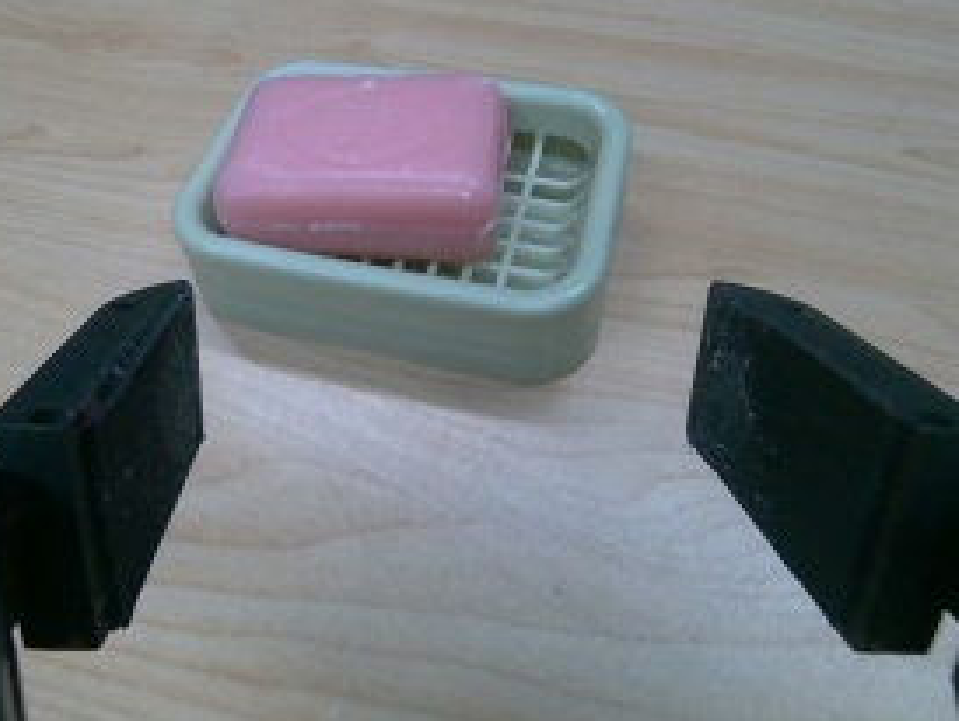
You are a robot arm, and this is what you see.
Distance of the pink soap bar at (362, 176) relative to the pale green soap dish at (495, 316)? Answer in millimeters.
51 mm
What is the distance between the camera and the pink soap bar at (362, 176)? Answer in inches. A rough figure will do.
8 in
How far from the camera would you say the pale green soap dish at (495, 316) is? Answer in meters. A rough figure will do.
0.19 m
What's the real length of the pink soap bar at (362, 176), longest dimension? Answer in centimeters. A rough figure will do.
8 cm
